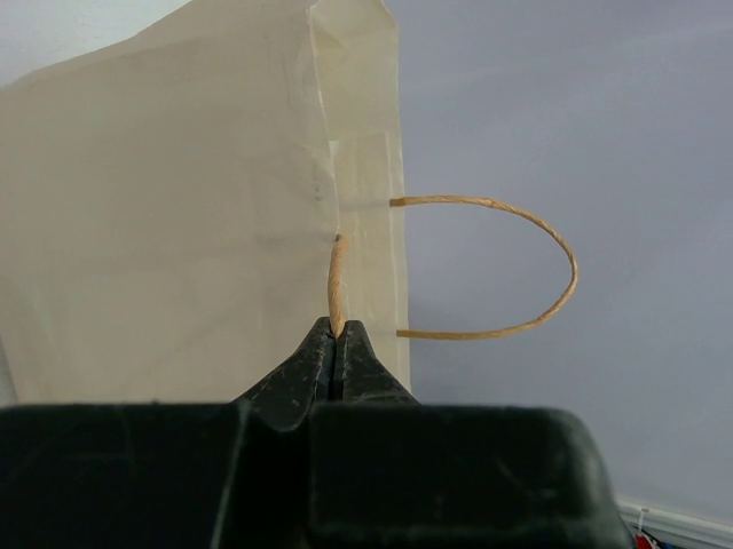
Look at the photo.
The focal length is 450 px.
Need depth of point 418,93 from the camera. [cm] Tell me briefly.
The z-distance from the camera to point 418,93 is 73.4 centimetres.
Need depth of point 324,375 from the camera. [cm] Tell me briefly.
The z-distance from the camera to point 324,375 is 9.6 centimetres.
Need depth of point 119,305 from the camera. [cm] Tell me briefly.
The z-distance from the camera to point 119,305 is 26.0 centimetres.
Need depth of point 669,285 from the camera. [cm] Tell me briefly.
The z-distance from the camera to point 669,285 is 66.1 centimetres.
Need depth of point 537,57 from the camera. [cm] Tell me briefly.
The z-distance from the camera to point 537,57 is 64.1 centimetres.
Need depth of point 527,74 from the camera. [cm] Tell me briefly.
The z-distance from the camera to point 527,74 is 65.5 centimetres.
